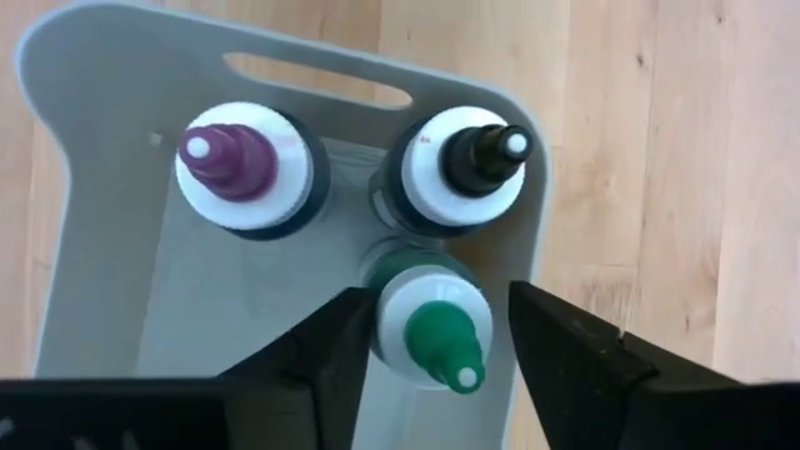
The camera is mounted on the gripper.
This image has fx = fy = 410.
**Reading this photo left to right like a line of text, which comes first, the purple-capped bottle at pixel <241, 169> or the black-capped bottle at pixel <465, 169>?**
the purple-capped bottle

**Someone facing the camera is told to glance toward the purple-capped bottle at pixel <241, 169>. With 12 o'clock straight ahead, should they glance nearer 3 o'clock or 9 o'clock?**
3 o'clock

